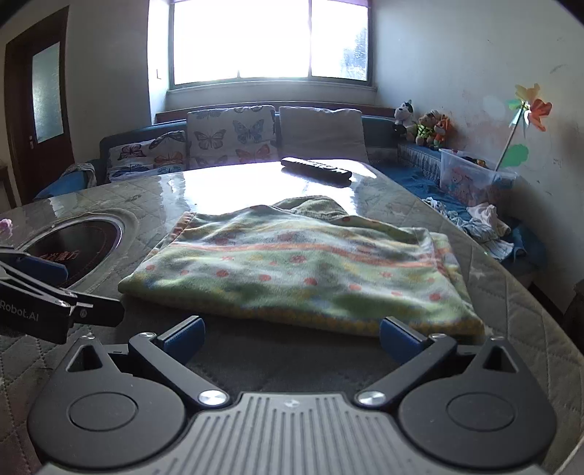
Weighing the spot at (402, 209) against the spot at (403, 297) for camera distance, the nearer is the spot at (403, 297).
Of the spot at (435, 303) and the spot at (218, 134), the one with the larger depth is the spot at (218, 134).
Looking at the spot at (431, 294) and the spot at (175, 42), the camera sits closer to the spot at (431, 294).
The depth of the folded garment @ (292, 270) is 22 cm.
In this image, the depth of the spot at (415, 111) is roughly 185 cm.
